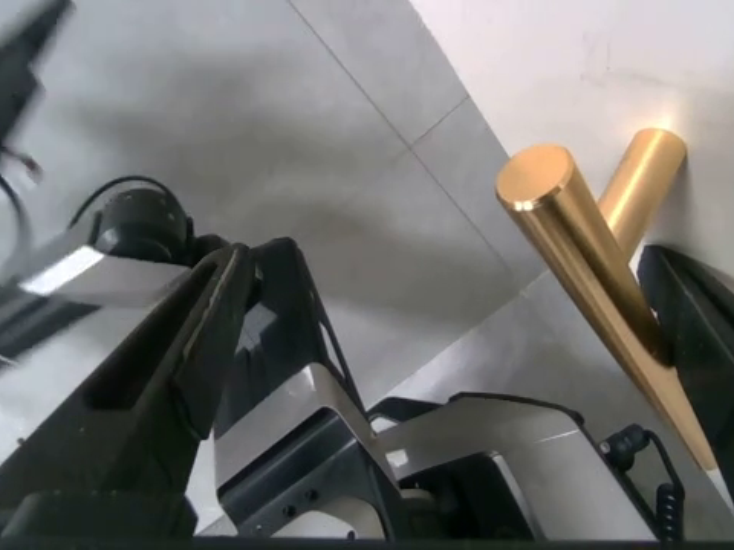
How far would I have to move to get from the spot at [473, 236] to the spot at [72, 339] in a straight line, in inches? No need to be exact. about 24 in
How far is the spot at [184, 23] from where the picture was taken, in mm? about 565 mm
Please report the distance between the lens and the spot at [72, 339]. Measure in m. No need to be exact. about 0.73 m
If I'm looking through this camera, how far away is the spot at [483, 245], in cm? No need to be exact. about 81 cm
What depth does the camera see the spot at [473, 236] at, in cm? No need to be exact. about 80 cm
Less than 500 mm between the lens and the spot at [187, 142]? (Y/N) N
